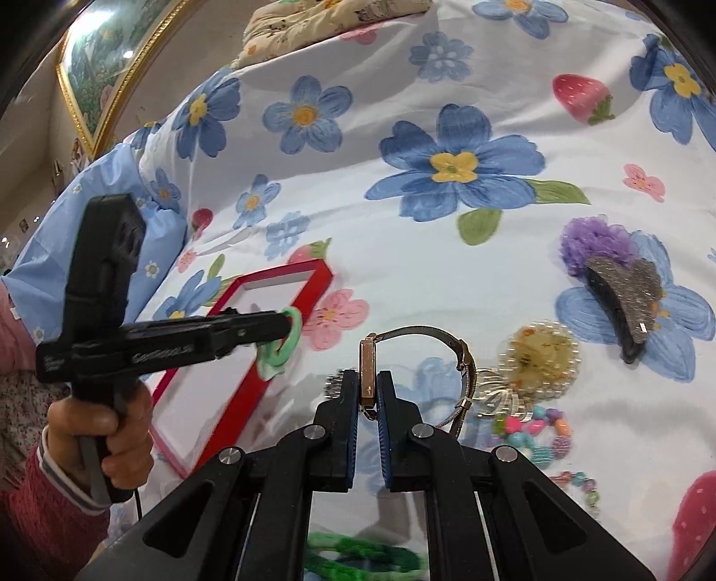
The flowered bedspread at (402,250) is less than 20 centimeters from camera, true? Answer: No.
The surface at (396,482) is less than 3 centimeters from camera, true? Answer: No.
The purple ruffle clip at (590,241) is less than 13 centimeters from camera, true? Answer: No.
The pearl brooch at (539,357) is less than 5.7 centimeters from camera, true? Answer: No.
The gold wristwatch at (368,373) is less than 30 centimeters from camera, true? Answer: Yes.
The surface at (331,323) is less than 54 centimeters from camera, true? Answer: Yes.
